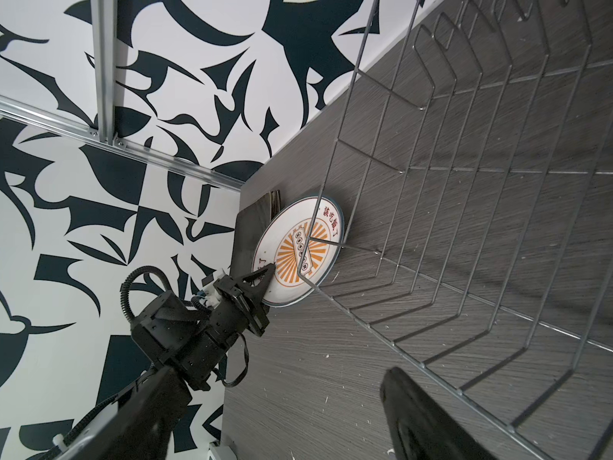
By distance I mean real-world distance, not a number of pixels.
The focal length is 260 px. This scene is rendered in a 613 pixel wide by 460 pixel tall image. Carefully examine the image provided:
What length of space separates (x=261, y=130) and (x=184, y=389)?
562 millimetres

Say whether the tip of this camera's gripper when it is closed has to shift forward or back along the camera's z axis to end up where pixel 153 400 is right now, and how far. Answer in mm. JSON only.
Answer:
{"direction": "back", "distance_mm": 23}

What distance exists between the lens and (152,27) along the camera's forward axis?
42.9 cm

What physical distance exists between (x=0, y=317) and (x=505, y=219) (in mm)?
883

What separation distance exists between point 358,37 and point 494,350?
1.548 feet

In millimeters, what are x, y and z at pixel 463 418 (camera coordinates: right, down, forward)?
(150, 171, 263)

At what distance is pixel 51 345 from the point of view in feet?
1.705

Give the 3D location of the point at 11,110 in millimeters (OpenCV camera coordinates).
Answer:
(-707, -270, 550)

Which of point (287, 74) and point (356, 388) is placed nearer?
point (356, 388)

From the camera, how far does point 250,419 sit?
545 mm

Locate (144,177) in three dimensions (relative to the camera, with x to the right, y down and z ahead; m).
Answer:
(-0.487, -0.146, 0.725)

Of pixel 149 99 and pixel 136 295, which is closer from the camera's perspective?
pixel 149 99

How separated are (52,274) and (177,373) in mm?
481

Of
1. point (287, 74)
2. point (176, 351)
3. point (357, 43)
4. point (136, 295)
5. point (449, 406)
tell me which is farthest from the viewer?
point (136, 295)

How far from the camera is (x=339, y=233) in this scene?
1.276 ft

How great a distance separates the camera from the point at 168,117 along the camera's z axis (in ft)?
2.029

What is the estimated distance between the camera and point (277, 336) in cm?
52.8

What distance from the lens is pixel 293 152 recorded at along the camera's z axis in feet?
2.044

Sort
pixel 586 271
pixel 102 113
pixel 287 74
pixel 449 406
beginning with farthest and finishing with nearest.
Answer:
pixel 102 113
pixel 287 74
pixel 449 406
pixel 586 271

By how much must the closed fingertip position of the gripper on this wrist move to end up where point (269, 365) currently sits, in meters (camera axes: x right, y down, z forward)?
(-0.069, 0.214, 0.437)

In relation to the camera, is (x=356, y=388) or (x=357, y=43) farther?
(x=357, y=43)

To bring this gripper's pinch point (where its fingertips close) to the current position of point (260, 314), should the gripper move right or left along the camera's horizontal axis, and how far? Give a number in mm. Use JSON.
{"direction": "left", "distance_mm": 67}

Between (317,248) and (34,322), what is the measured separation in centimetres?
64.6

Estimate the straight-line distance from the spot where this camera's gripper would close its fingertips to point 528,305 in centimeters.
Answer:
25.2

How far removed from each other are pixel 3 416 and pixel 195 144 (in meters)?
0.701

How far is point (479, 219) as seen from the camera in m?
0.287

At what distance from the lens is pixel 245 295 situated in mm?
397
